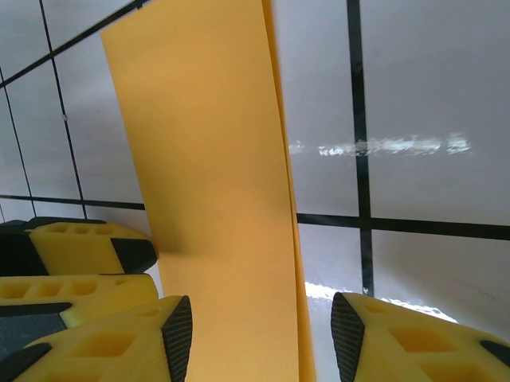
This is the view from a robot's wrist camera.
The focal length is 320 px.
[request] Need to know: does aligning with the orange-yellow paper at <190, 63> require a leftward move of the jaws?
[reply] yes
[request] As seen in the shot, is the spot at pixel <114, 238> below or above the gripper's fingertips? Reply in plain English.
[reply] The spot at pixel <114, 238> appears above the gripper's fingertips in the shot.
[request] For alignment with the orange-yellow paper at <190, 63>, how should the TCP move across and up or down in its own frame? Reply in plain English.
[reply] To center the orange-yellow paper at <190, 63> on the tool axis, the gripper moves 3.0cm to the left and 6.3cm up.
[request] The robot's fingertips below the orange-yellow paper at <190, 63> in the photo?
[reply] Yes.
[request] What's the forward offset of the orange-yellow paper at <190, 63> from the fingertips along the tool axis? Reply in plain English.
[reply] To be level with the orange-yellow paper at <190, 63>, the gripper must still advance 7.8cm.
